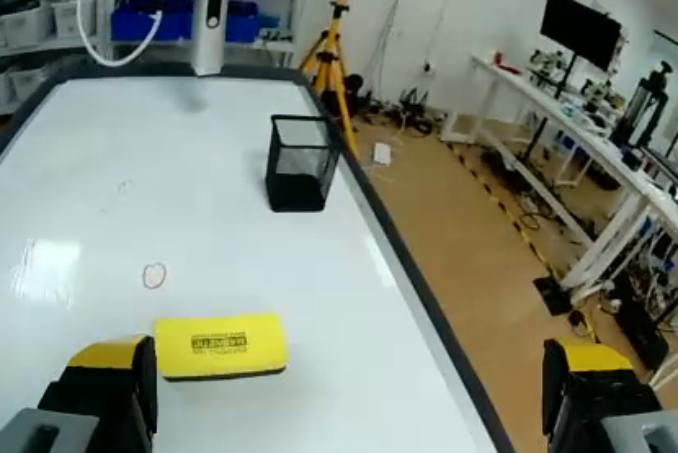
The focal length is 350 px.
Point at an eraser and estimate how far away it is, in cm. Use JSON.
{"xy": [221, 345], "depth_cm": 24.0}
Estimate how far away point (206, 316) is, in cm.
28.4
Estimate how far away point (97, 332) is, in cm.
22.9
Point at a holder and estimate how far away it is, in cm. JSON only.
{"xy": [299, 162], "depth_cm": 38.4}
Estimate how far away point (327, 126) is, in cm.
41.4
